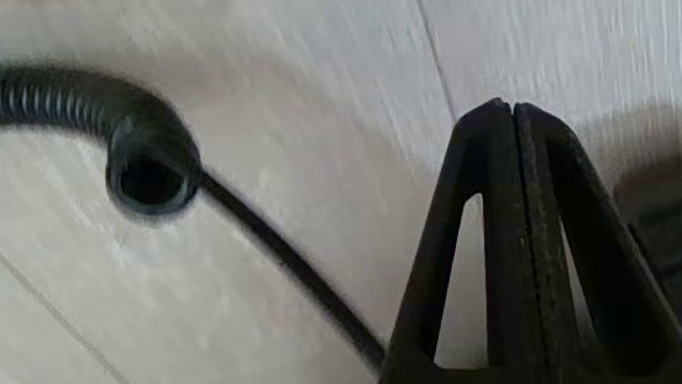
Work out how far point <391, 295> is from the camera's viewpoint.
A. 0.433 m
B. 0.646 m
A
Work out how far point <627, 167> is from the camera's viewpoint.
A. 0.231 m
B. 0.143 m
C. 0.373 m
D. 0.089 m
C
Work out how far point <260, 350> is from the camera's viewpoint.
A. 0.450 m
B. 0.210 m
A
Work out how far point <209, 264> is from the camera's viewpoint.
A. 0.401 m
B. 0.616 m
A
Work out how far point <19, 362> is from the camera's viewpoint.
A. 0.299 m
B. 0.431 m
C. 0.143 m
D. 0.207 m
B
